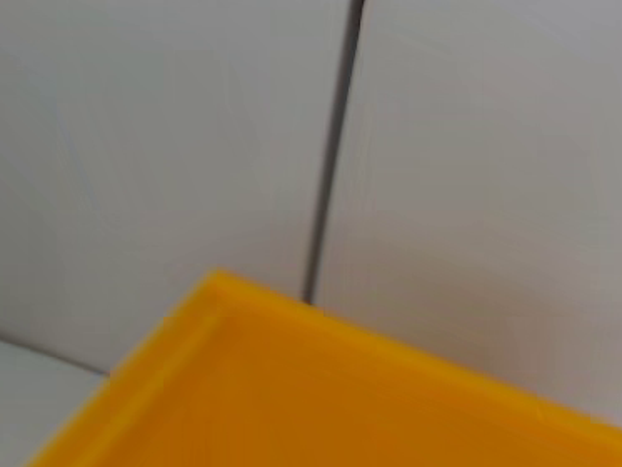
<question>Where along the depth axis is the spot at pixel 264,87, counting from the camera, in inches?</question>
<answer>Around 13.6 inches</answer>
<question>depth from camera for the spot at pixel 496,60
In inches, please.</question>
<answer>Around 12.3 inches</answer>
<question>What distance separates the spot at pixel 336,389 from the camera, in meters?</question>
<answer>Around 0.323 meters</answer>
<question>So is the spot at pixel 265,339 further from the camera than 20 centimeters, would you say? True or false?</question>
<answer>True</answer>
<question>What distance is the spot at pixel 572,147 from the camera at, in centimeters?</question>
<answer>Around 31.9 centimeters</answer>
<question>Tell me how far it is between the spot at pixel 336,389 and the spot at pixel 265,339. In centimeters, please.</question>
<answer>Around 2.8 centimeters</answer>
